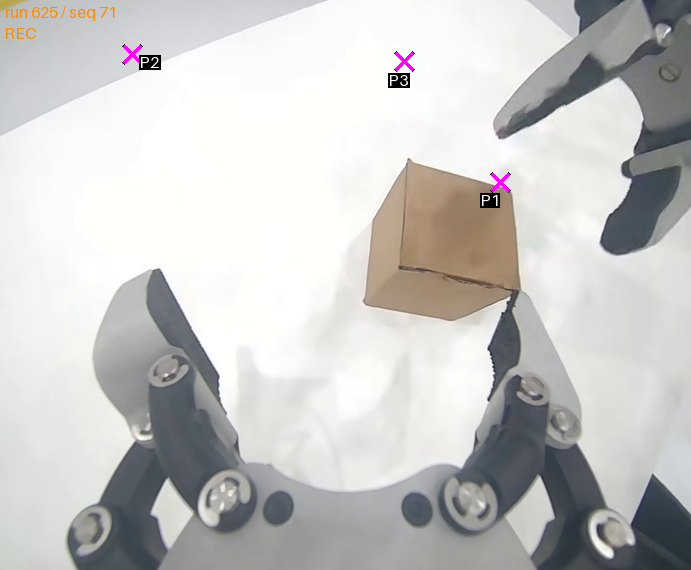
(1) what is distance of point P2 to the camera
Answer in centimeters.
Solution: 108.3 centimetres
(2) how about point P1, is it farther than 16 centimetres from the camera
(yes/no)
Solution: yes
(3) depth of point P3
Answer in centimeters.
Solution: 36.5 centimetres
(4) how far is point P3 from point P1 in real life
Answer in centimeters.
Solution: 18.1 centimetres
